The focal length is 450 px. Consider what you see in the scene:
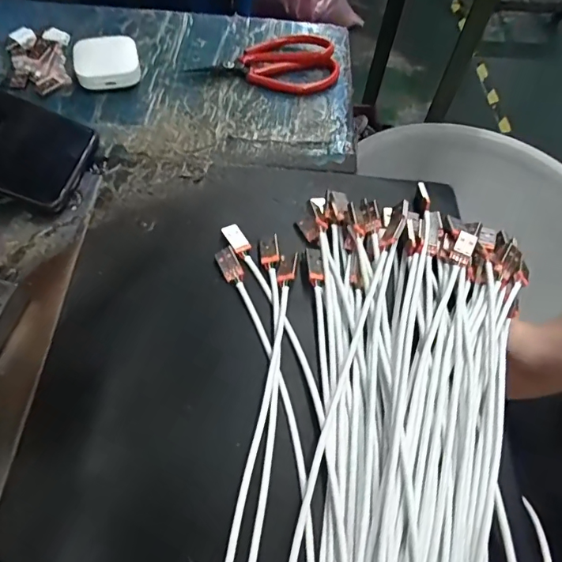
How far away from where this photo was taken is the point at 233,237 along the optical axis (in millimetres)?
298

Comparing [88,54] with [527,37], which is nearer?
[88,54]

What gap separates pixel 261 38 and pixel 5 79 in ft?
0.713

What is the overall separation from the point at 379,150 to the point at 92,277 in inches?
24.60

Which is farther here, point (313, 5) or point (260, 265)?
point (313, 5)

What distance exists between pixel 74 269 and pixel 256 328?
0.403 ft

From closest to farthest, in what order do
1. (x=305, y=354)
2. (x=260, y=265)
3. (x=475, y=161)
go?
1. (x=305, y=354)
2. (x=260, y=265)
3. (x=475, y=161)

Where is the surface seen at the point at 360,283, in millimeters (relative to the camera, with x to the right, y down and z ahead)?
(49, 1, 280)

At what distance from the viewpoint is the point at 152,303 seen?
0.936 feet

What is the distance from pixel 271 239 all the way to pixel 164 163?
10.5 centimetres

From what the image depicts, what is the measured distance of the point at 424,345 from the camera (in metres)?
0.257

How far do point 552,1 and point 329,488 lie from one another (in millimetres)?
2168

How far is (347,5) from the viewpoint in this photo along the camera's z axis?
192.7 centimetres

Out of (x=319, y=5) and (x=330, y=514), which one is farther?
(x=319, y=5)

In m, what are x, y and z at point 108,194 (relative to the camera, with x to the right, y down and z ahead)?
(-0.120, -0.060, 0.315)

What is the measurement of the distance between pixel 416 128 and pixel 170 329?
68.2 cm

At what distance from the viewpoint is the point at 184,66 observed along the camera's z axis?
38.6 centimetres

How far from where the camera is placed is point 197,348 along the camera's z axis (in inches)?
10.62

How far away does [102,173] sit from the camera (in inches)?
12.80

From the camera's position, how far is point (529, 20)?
72.18 inches

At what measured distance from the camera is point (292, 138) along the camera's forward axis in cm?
35.1

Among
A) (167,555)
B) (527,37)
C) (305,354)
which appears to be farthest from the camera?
(527,37)

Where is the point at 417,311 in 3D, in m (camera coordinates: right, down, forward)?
(0.081, 0.018, 0.267)
